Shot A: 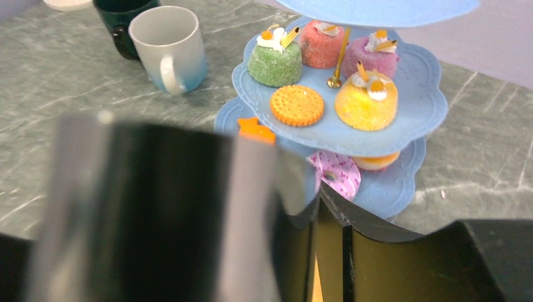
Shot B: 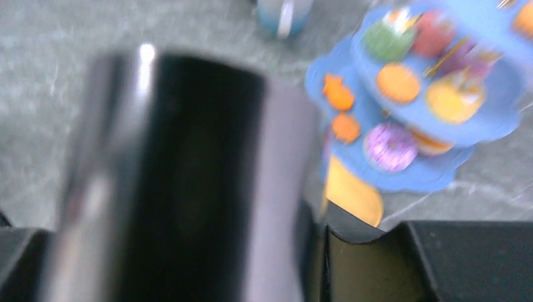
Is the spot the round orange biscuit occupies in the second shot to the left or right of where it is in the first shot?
Right.
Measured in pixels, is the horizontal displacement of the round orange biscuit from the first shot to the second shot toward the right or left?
Right.
